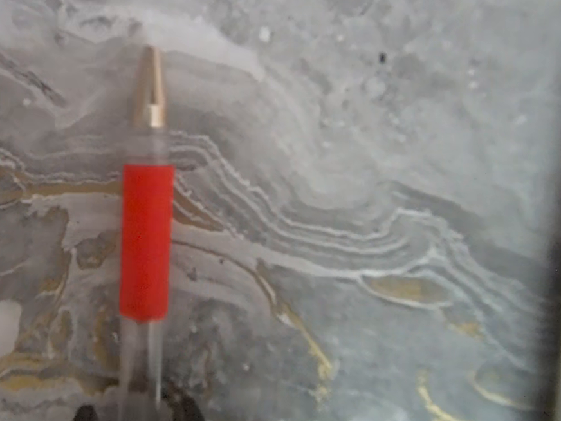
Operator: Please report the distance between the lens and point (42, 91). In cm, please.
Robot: 8 centimeters
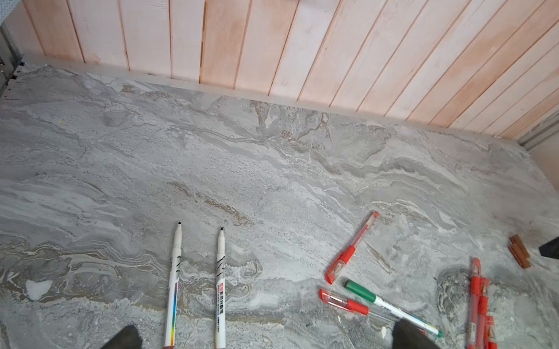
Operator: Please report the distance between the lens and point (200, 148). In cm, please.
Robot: 38 centimeters
